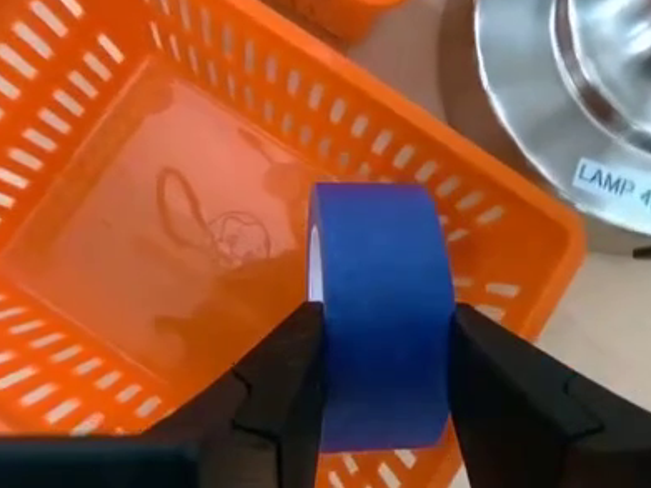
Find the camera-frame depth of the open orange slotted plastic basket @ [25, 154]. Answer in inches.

approximately 6.3 in

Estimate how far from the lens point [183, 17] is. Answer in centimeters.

approximately 14.9 cm

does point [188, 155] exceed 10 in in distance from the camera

no

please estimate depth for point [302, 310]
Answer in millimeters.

approximately 101 mm

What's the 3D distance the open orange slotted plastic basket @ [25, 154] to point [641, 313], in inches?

approximately 8.2 in

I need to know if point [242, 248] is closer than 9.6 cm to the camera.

no

